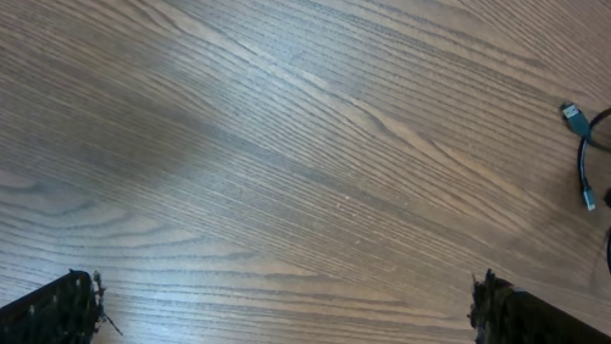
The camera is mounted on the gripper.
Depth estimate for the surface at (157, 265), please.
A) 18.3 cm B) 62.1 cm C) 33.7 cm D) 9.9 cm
C) 33.7 cm
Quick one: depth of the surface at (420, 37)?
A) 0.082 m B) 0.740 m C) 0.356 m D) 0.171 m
C) 0.356 m
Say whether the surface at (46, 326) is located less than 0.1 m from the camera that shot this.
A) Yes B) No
A) Yes
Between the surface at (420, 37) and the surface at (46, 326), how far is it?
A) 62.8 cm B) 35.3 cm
B) 35.3 cm
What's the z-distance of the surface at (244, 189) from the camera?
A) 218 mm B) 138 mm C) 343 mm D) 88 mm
C) 343 mm
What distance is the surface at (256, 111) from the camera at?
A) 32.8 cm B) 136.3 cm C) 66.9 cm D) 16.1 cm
A) 32.8 cm
